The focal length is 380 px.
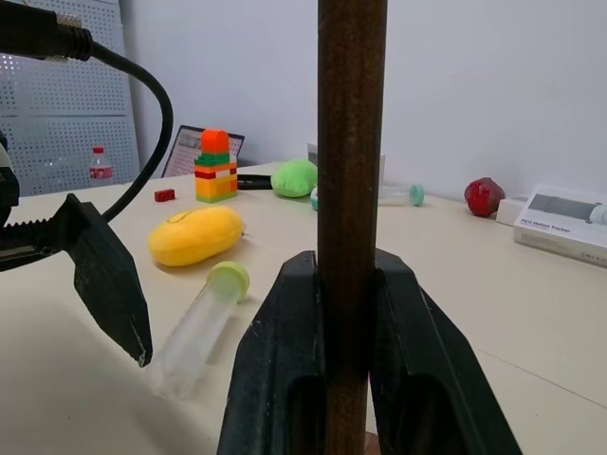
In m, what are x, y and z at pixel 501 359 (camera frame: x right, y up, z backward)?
(0.144, -0.094, -0.269)

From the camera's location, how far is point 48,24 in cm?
12.6

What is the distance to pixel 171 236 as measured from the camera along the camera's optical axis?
390mm

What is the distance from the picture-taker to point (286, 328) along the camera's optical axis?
0.212ft

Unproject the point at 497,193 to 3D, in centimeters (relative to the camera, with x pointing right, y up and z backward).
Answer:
(31.7, 5.6, -60.7)

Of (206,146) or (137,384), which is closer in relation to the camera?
(137,384)

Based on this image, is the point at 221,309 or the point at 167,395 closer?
the point at 167,395

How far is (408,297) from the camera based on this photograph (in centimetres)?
7.1

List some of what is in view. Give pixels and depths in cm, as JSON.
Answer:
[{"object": "rod", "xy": [352, 142], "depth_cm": 7.1}, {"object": "yellow-green cap", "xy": [235, 274], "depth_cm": 31.8}]

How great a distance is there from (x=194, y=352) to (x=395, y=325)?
0.735ft

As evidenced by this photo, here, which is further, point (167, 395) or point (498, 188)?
point (498, 188)

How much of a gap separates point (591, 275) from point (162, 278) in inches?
18.51

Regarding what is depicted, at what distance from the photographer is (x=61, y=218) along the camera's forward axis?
0.517ft

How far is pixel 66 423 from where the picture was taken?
201 mm

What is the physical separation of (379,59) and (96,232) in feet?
0.383

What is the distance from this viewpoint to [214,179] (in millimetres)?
658

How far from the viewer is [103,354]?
9.97 inches

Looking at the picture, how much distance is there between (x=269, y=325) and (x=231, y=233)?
1.214ft
